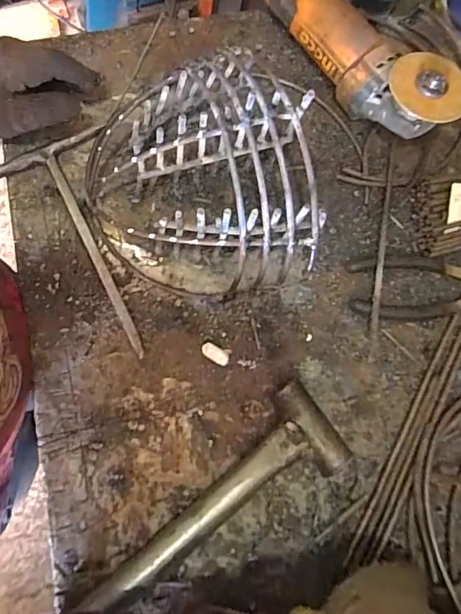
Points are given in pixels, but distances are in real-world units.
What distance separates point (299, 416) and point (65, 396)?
0.627ft

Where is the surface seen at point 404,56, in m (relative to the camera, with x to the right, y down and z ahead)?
(0.164, -0.243, 0.414)

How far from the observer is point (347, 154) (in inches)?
19.20

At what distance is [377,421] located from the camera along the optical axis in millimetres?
458

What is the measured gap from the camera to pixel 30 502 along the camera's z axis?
123.6 cm

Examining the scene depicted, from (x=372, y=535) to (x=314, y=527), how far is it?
45 mm

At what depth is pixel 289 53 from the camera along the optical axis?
0.50 meters

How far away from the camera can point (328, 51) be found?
0.44 metres

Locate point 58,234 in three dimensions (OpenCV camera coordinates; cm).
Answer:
(-16.2, -7.6, 43.0)

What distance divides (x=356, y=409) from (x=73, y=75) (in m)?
0.39

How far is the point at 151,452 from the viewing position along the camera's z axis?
0.43 metres

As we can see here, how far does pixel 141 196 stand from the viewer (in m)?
0.45

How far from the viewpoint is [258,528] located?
17.02 inches

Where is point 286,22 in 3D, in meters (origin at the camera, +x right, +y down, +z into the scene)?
(0.063, -0.325, 0.472)

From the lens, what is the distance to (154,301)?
17.41 inches

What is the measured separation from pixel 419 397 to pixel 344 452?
89mm
